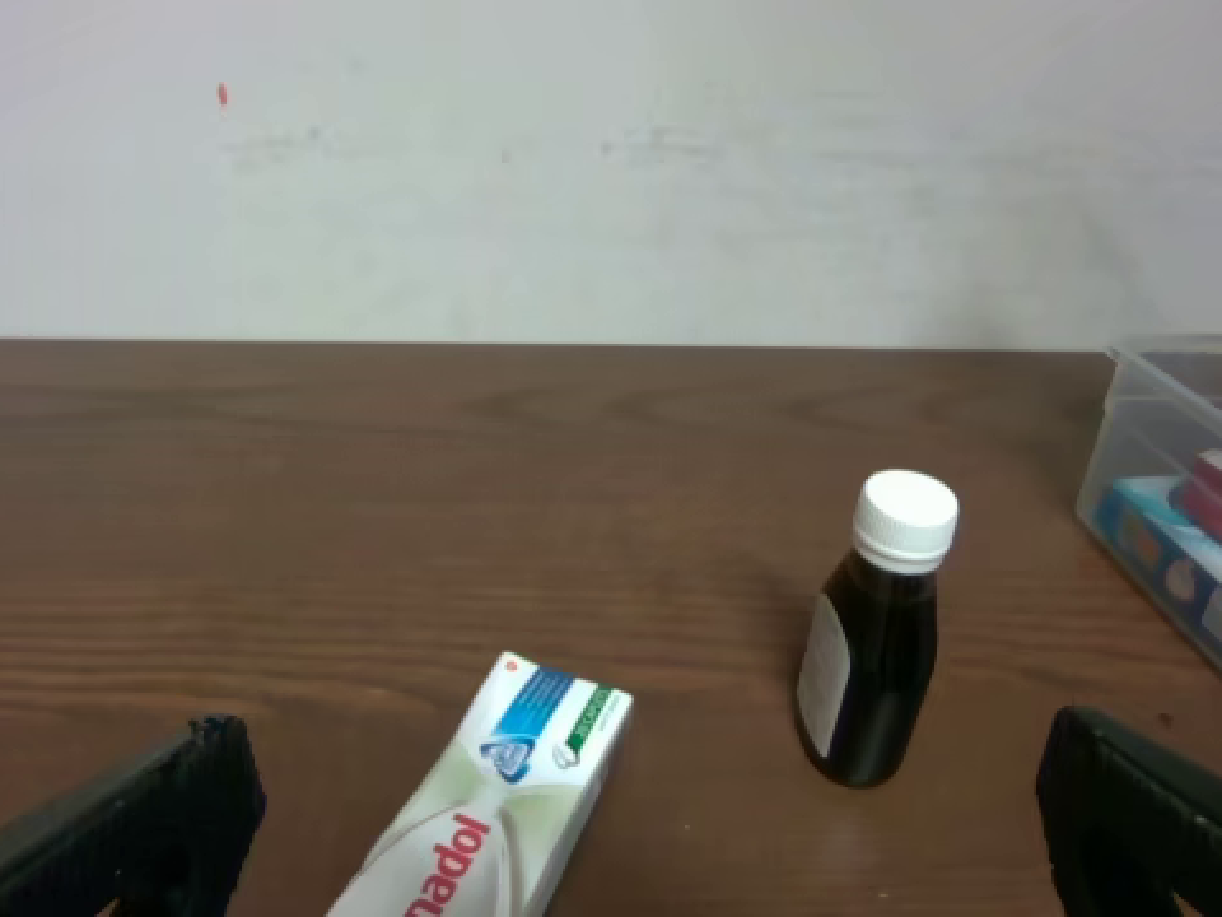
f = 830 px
Would the left arm have the shorter reach to the dark bottle seen at (869, 653), if arms stood at the photo's left and right edges?
Answer: no
Which side of the image, right or left, is farther from the dark bottle seen at (869, 653)?
Answer: left
